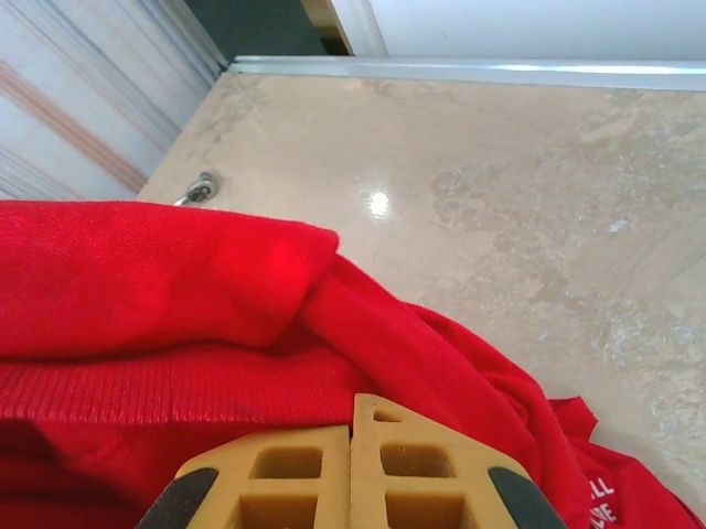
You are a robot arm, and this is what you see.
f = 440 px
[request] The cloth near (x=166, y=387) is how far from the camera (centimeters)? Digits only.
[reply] 7.6
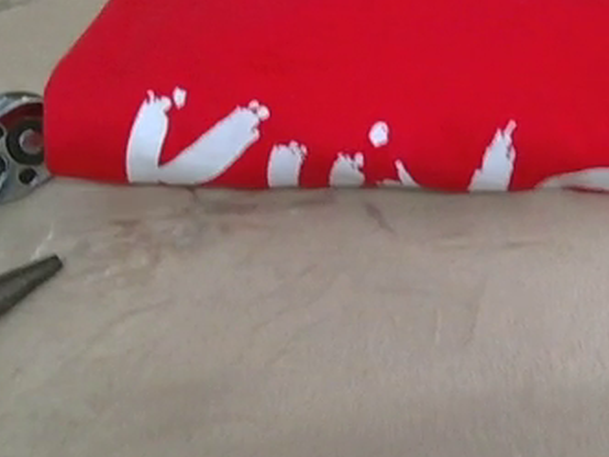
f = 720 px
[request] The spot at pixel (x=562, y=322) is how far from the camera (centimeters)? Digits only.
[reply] 17.3
